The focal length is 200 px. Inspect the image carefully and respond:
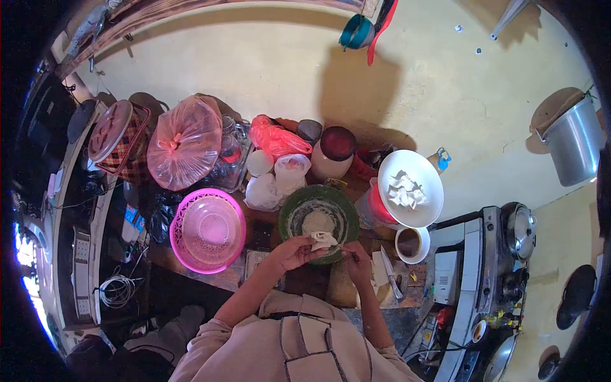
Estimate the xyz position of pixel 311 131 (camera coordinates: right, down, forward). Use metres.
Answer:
(-0.006, -0.193, 0.607)

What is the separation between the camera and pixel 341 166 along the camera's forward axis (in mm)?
609

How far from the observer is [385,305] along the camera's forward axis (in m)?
0.568

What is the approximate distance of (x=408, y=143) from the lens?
0.638 meters

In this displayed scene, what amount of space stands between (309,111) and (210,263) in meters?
0.587

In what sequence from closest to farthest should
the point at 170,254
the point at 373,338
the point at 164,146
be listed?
the point at 373,338 < the point at 164,146 < the point at 170,254

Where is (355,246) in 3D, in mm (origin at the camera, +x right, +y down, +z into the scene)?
(99, 130, 447)

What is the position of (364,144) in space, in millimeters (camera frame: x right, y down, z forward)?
(170, -159, 633)

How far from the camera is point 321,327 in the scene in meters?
0.252

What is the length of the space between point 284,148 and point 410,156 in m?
0.350

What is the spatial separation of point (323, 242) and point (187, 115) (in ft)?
1.799

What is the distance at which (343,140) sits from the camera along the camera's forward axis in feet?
1.767

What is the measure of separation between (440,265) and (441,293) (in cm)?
25.6

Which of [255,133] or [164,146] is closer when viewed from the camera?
[164,146]

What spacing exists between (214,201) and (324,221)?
370 mm

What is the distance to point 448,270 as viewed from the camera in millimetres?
1263

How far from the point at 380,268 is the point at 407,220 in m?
0.280

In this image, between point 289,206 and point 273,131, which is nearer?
point 273,131

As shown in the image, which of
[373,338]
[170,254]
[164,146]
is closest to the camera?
[373,338]

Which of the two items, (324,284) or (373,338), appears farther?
(324,284)

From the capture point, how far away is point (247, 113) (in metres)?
0.650

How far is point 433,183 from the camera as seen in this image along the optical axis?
1.441ft

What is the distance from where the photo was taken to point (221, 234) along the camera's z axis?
1.925 ft
